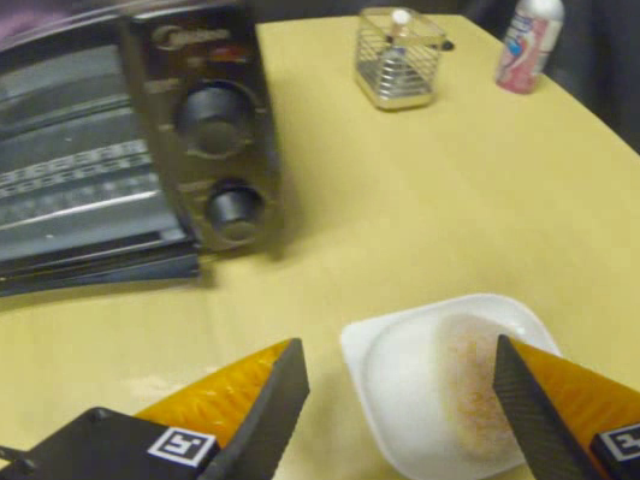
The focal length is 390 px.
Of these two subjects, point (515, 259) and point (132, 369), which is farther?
point (515, 259)

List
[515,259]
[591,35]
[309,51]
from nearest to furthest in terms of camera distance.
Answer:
[515,259] → [309,51] → [591,35]

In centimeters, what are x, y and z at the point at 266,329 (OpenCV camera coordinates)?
(-3.8, 6.8, 25.8)

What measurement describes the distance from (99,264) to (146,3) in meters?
0.196

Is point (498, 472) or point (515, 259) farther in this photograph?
point (515, 259)

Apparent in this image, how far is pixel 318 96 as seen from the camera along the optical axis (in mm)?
421

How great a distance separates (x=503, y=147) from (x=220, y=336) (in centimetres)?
35.2

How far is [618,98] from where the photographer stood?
642 millimetres

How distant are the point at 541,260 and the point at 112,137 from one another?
386mm

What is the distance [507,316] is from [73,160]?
1.209 ft

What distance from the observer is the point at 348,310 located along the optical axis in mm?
268

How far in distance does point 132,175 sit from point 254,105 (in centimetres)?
17.1

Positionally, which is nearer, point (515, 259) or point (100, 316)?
point (100, 316)

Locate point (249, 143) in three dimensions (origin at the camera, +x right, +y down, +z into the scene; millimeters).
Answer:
(-38, -56, 199)

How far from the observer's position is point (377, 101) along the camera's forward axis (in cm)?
40.1

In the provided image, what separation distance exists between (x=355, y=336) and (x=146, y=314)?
14.7 cm

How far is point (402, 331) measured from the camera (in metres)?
0.238

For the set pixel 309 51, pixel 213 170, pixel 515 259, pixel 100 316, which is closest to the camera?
pixel 213 170

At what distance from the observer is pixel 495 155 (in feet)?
1.228

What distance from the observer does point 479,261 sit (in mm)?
295

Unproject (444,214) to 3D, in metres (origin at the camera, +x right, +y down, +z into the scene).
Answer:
(0.105, -0.024, 0.323)

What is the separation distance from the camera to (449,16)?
63.4 cm

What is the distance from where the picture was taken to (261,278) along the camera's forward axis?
0.281m
